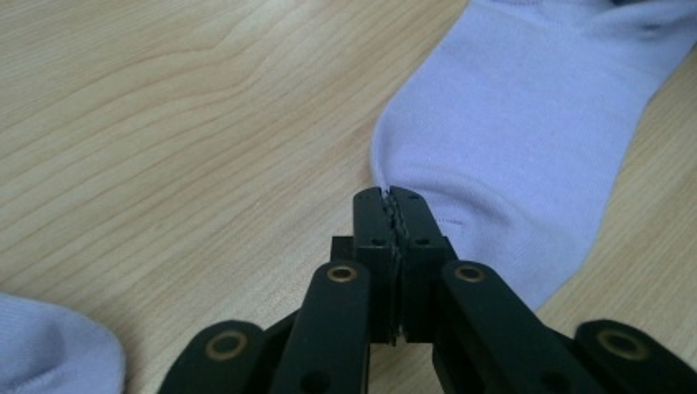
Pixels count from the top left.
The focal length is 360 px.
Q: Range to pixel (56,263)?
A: In camera coordinates, pixel (56,263) has a depth of 0.110 meters.
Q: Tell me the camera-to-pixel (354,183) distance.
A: The estimated depth of pixel (354,183) from the camera is 0.120 meters.
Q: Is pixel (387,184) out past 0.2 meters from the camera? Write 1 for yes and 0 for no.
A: 0
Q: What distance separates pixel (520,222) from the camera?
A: Looking through the camera, pixel (520,222) is about 0.099 meters away.
